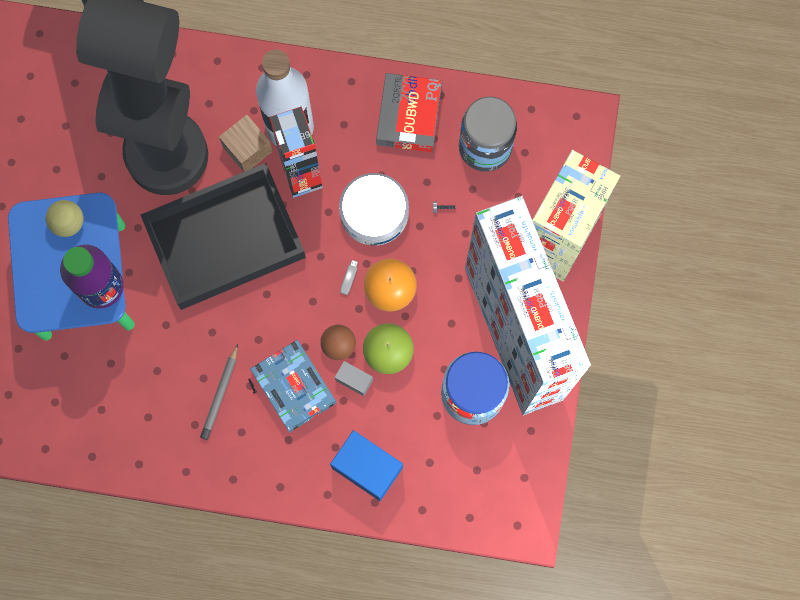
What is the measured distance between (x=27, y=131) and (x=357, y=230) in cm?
43.8

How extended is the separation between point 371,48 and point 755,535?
43.73 inches

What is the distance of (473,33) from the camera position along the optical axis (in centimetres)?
284.7

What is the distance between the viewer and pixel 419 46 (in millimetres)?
2842

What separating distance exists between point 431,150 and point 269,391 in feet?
1.19

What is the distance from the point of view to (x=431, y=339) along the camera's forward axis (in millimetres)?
1877

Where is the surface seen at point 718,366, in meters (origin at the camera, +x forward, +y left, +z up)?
(2.725, -0.563, -0.117)

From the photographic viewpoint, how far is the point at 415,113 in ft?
6.25

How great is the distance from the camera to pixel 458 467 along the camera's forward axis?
1847mm

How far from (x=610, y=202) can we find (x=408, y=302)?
1019mm

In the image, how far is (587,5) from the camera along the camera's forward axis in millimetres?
2859

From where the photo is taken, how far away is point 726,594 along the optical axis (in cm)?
264.6

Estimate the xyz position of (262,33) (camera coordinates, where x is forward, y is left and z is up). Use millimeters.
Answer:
(2847, 254, 492)

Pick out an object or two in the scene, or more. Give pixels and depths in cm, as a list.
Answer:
- ball (64,218): 175.9 cm

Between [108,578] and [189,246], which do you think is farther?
[108,578]

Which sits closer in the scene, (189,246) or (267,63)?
(267,63)

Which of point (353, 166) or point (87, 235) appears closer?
point (87, 235)

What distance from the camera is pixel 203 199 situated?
189.8 centimetres
